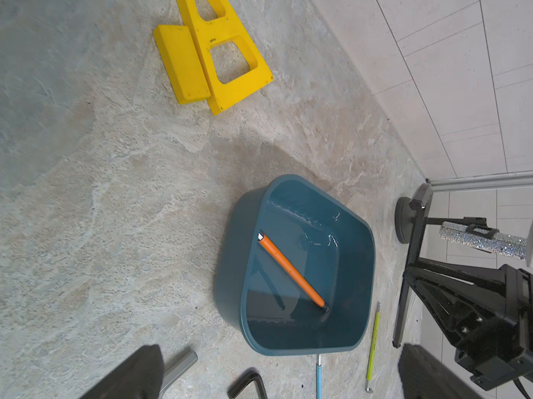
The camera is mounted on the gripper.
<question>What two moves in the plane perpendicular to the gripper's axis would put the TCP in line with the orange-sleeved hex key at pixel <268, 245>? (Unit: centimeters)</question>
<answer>1.7 left, 8.5 down</answer>
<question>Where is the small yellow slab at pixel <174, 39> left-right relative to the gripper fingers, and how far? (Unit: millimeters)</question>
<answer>95 left</answer>
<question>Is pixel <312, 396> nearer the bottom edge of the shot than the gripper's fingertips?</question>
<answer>yes</answer>
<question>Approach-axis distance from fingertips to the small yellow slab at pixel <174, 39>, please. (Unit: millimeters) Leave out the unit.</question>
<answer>202</answer>
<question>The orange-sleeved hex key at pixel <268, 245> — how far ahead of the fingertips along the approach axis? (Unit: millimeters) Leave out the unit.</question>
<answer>188</answer>
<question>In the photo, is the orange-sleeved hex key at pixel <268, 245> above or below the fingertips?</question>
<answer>above</answer>
